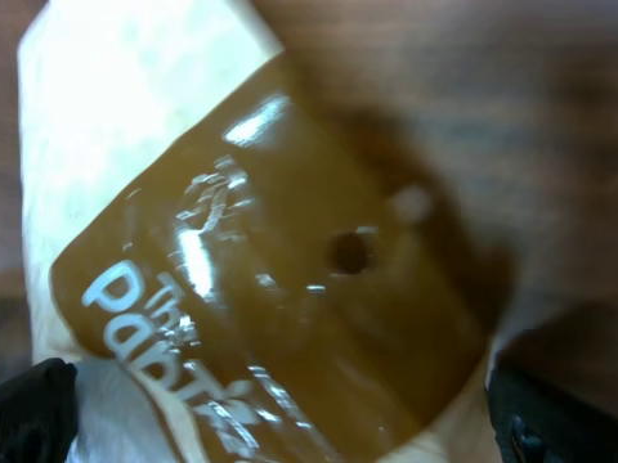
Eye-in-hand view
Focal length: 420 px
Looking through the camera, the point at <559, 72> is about seven centimetres away.
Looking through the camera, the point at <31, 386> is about eight centimetres away.
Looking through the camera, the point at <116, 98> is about twelve centimetres away.
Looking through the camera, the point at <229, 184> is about eleven centimetres away.
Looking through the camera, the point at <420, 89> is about nine centimetres away.
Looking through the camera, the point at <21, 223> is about seventeen centimetres away.
